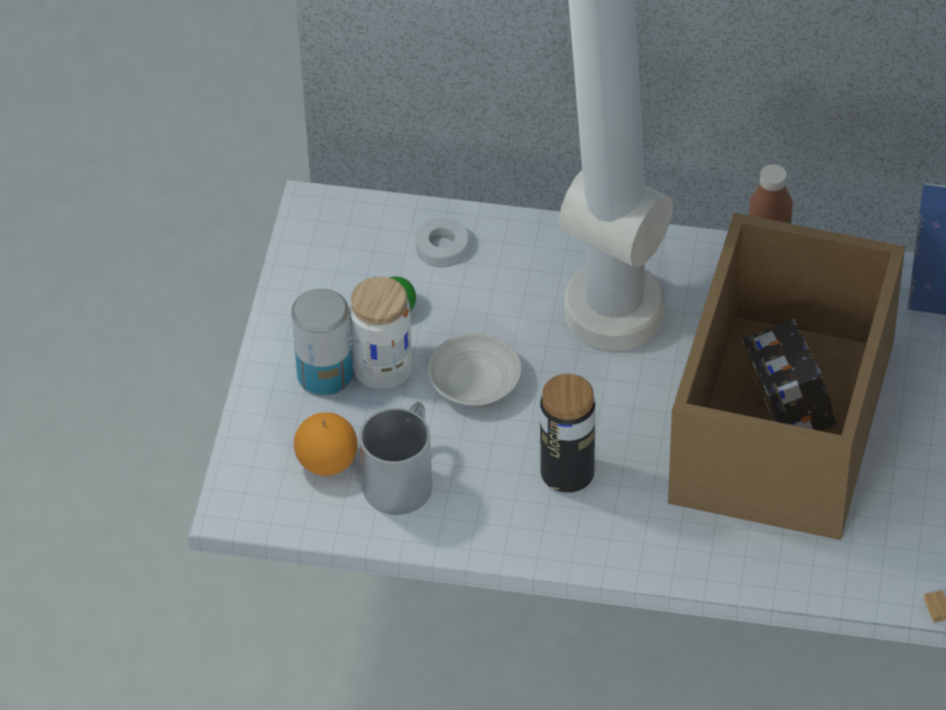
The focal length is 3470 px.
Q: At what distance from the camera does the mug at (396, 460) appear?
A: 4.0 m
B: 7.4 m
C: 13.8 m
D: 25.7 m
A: A
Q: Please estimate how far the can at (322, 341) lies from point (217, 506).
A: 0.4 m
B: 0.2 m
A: B
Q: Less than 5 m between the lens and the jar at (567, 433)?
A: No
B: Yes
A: B
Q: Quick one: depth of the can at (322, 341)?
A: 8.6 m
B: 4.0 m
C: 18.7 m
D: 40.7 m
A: B
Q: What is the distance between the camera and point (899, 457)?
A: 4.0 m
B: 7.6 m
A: A
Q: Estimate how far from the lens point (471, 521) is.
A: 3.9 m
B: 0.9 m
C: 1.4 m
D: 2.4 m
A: A
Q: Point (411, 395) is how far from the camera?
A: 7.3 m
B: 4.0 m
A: B
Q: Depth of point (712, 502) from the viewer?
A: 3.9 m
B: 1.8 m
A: A
